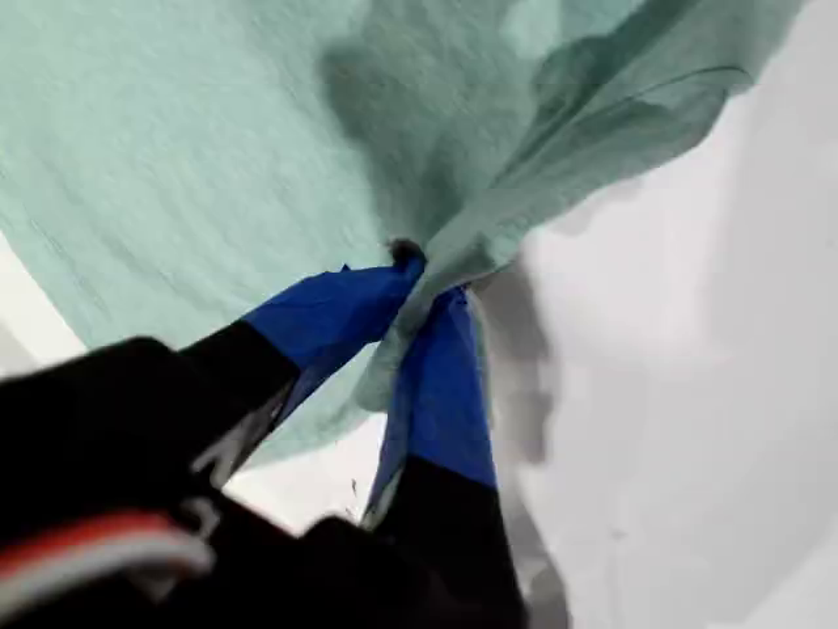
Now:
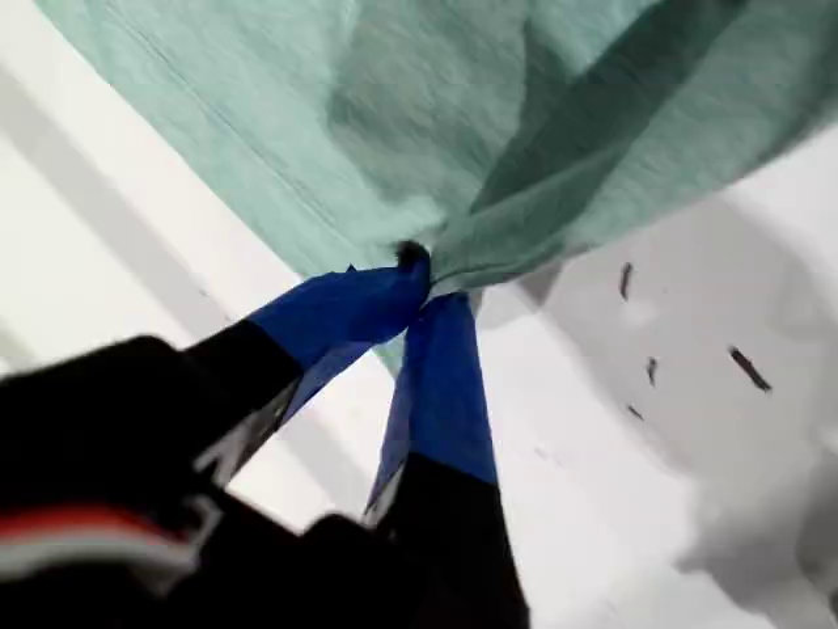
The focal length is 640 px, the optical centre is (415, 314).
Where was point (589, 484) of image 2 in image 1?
[321, 507]
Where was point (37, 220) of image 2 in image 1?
out of view
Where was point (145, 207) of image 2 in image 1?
[19, 322]
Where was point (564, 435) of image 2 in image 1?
[303, 476]
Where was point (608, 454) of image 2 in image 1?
[328, 487]
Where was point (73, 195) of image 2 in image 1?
out of view
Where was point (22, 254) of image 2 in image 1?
out of view
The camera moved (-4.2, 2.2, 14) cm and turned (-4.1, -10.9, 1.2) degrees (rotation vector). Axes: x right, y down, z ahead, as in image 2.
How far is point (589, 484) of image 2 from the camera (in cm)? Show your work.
Match in image 1: (321, 507)
Lens distortion: small
Without the rotation = (321, 507) rotated by (4.1, 10.9, -1.2) degrees = (448, 457)
Shift in x = 448 - 589 = -141 px
Pixels from centre = 448 - 415 = 33 px
Depth = (focal length * move right - pixels from centre * move ahead) / shift = (640 * (-4.2) - 33 * 14) / (-141) = (-2688 - 462) / (-141) = -3150 / (-141) = 22.3 cm
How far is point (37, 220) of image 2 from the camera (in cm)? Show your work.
Match in image 1: out of view, so can't triangulate
Estimated depth: about 27.3 cm
